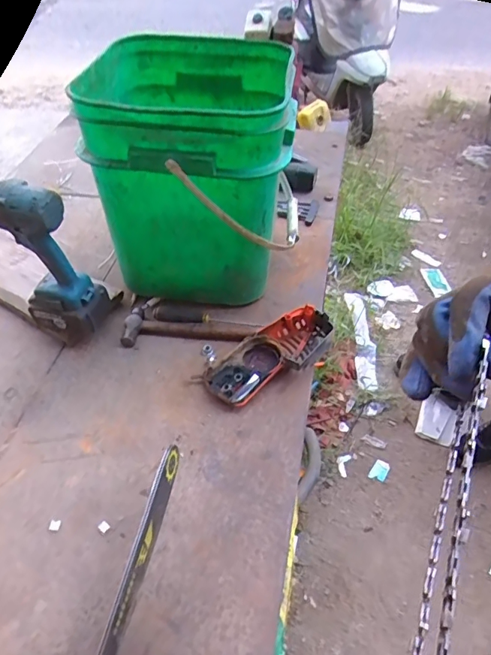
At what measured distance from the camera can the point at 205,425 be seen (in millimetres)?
690

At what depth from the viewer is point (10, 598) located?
1.774 ft

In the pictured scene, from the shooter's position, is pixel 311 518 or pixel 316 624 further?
pixel 311 518

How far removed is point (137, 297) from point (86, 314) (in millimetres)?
142

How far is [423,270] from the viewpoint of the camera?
7.819 feet

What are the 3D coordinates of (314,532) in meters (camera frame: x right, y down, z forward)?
(0.203, 0.601, 1.392)

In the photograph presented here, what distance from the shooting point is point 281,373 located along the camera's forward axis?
74.3 centimetres

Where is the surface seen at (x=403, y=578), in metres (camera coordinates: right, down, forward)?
(0.433, 0.688, 1.302)

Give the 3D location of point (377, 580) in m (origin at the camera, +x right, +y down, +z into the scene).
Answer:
(0.362, 0.693, 1.305)

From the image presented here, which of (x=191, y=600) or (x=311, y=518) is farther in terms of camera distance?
(x=311, y=518)

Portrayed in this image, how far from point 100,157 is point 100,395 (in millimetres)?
353

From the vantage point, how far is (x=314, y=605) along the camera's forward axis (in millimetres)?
1264

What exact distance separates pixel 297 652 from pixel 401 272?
1709 millimetres

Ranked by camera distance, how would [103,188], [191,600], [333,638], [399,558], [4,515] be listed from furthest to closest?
[399,558] > [333,638] > [103,188] > [4,515] > [191,600]

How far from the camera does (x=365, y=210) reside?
274.6 centimetres

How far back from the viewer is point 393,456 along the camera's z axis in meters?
1.58

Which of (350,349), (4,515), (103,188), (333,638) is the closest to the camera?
(4,515)

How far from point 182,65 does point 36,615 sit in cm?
87.4

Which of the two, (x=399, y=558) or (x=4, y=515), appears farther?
(x=399, y=558)

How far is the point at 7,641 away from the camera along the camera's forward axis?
512mm

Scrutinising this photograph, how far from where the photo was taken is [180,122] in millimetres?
617

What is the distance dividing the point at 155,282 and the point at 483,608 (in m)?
1.23

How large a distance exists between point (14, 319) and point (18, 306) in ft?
0.08
